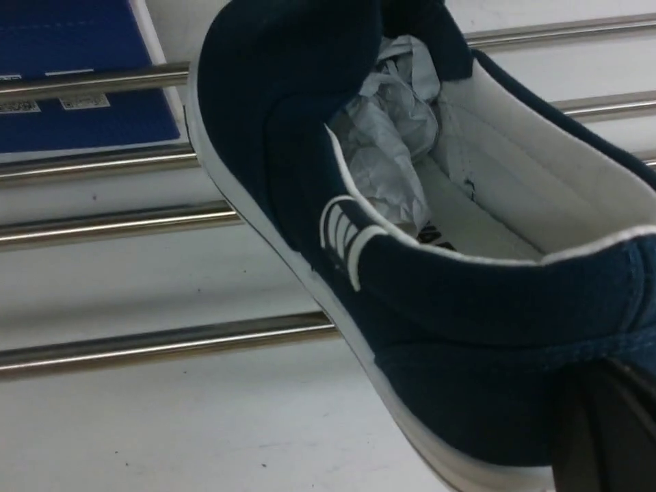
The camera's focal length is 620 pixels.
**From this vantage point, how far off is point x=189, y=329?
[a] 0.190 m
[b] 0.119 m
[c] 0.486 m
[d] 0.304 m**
[d] 0.304 m

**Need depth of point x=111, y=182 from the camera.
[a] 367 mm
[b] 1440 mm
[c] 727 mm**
[a] 367 mm

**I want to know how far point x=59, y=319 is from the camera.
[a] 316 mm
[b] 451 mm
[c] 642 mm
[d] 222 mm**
[a] 316 mm

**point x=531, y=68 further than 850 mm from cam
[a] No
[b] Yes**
[a] No

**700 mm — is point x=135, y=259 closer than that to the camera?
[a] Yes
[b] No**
[a] Yes

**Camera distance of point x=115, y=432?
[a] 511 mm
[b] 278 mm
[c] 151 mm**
[b] 278 mm

